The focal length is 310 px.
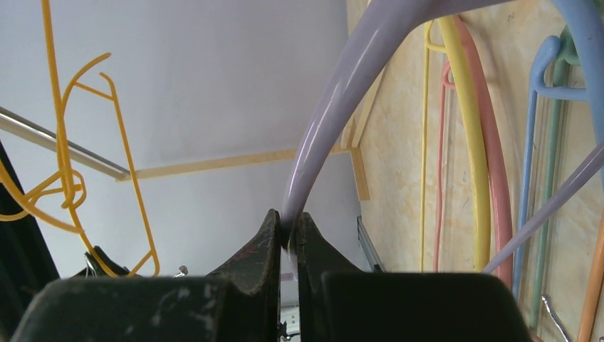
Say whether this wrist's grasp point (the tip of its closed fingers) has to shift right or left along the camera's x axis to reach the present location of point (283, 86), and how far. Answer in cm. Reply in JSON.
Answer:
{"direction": "left", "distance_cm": 4.4}

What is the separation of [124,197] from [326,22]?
71.1 centimetres

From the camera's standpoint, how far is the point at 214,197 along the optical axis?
2.836 ft

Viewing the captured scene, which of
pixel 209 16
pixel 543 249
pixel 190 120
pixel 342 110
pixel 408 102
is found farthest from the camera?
pixel 190 120

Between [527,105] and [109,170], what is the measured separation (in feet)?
2.510

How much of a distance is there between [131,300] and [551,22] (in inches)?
8.94

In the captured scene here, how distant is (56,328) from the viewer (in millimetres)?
30

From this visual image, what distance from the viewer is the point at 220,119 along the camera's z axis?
79.6 centimetres

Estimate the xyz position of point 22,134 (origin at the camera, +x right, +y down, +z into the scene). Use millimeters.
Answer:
(-446, -62, 485)

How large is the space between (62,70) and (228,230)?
22.78 inches

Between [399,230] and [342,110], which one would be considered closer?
[342,110]

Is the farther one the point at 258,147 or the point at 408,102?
the point at 258,147

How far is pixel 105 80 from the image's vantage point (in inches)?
29.53

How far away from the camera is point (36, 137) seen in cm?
50.0

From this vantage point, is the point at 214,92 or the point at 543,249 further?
the point at 214,92

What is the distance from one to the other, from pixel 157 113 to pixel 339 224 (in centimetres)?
58.5

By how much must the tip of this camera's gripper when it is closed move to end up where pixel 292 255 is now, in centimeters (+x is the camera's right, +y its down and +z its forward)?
(0.0, 1.3, -2.5)

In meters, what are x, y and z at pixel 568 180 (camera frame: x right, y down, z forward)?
(0.139, 0.004, 0.159)

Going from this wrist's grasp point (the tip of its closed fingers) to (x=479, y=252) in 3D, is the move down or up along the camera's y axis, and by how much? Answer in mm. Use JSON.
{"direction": "down", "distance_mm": 39}

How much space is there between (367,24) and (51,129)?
0.974 metres

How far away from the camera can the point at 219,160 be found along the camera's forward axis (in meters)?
0.776

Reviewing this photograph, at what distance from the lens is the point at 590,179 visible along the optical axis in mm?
157

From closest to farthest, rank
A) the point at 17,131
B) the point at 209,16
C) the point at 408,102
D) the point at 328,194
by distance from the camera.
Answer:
the point at 408,102 → the point at 17,131 → the point at 209,16 → the point at 328,194

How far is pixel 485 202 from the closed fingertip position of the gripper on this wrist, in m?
0.148

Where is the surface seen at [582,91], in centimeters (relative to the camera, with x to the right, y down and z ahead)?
(12.7, -3.7, 13.8)

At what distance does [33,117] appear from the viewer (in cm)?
77.3

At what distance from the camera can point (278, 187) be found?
86.3 centimetres
